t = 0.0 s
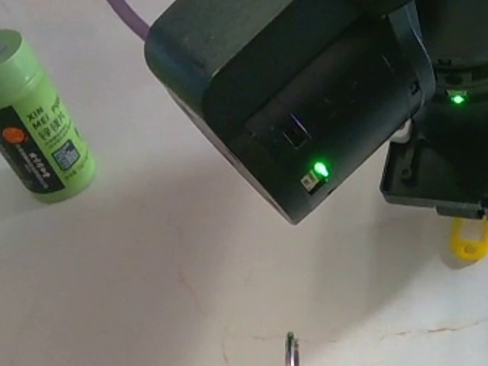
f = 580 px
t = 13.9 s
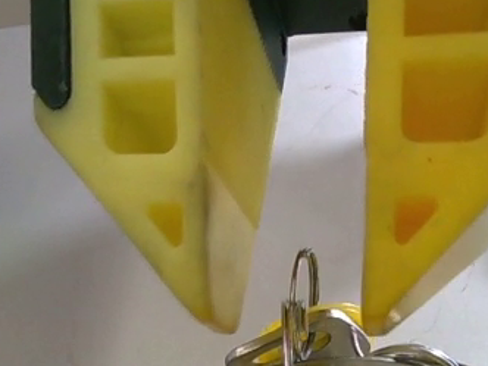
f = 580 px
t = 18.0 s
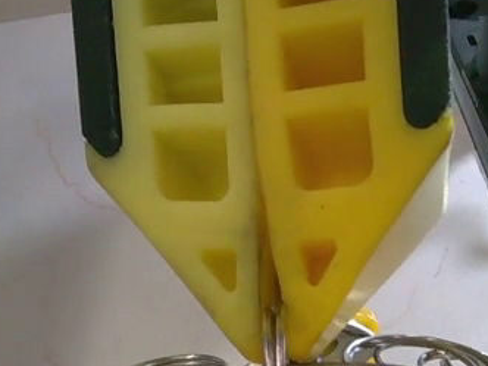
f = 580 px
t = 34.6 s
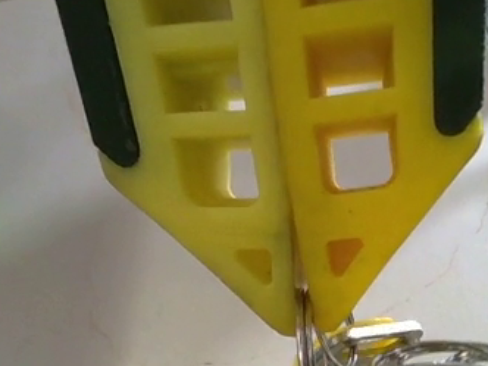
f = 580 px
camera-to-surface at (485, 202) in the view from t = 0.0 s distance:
0.225 m.
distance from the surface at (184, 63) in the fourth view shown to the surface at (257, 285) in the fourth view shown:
0.032 m.
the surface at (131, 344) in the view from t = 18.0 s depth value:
0.317 m.
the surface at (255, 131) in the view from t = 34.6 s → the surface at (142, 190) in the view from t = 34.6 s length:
0.018 m.
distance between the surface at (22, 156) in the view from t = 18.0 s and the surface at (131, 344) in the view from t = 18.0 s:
0.209 m.
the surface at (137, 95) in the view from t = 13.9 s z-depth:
0.081 m.
